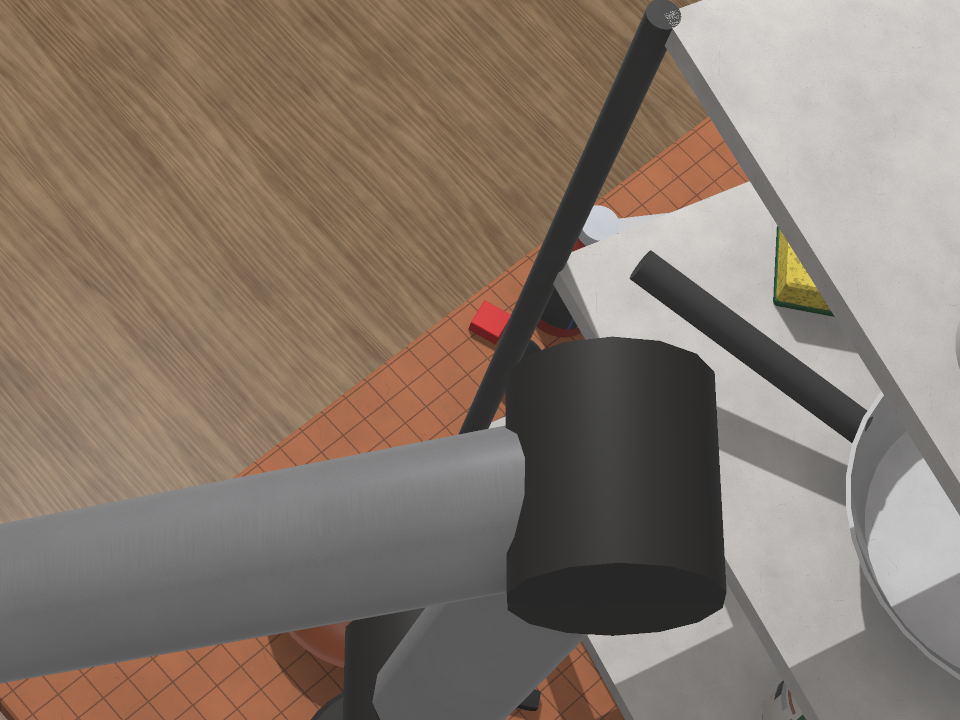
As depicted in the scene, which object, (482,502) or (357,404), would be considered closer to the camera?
(482,502)

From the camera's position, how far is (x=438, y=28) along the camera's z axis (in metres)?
2.768

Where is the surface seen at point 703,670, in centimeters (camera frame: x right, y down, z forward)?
(16.5, 22.9, 152.4)

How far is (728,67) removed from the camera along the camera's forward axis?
107.7 centimetres

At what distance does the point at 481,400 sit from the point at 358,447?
4.56 inches

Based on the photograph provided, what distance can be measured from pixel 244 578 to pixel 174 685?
1.755ft

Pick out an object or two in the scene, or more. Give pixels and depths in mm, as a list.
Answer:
- block (489,322): 1618 mm

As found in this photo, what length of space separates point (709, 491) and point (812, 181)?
20.7cm

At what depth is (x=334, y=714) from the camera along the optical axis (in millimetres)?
1439

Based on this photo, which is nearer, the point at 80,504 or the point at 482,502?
the point at 482,502

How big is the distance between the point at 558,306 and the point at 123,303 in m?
1.038

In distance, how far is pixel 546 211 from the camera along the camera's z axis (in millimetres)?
2677

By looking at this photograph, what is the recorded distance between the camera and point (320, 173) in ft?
8.658

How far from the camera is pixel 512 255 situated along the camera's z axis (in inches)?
103.91

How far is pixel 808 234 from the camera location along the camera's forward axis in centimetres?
104.2

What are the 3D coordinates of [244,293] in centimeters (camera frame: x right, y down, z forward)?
(-29.0, -8.2, 254.6)

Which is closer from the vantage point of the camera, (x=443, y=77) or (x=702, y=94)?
(x=702, y=94)

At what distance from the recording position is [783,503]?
1.285 m
